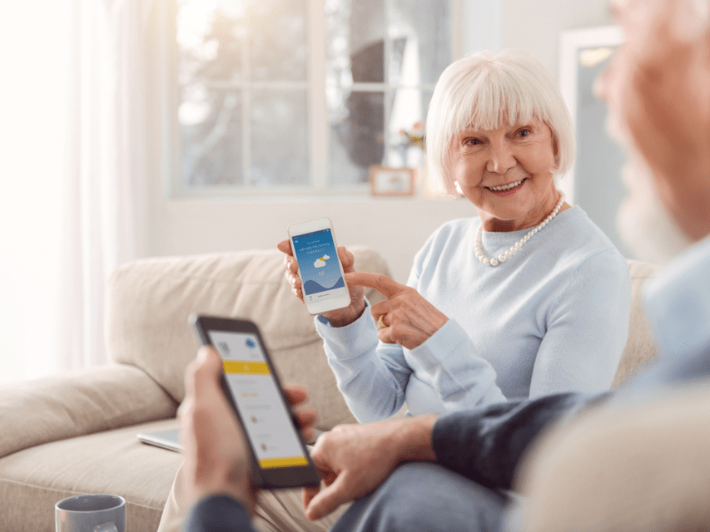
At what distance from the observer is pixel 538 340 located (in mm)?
1235

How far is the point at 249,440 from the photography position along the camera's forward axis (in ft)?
2.26

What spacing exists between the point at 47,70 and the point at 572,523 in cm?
301

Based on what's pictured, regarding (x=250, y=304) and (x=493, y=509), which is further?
(x=250, y=304)

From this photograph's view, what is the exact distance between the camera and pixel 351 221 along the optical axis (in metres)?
3.35

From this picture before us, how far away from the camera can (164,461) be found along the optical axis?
1.70 meters

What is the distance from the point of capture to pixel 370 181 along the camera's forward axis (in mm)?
3525

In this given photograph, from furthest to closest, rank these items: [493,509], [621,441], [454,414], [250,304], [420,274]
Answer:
[250,304] > [420,274] > [454,414] > [493,509] > [621,441]

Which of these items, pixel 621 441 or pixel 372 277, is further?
pixel 372 277

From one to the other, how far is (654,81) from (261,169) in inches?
126

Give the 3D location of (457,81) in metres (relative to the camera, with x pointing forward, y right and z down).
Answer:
(1.32, 0.19, -0.34)

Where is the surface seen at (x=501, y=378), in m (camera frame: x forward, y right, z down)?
(1.25, 0.25, 0.20)

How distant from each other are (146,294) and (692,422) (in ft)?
6.66

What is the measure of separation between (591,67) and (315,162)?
1.37 metres

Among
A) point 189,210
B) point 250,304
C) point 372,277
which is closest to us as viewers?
point 372,277

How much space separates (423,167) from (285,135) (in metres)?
0.71

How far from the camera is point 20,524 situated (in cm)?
170

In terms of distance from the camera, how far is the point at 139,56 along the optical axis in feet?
10.5

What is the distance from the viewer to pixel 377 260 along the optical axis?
2123 millimetres

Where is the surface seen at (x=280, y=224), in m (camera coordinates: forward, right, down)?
(3.33, -0.34, -0.19)

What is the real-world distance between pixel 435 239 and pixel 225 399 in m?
0.93

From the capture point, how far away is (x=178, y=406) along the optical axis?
7.16 feet

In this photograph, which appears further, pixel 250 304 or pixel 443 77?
pixel 250 304
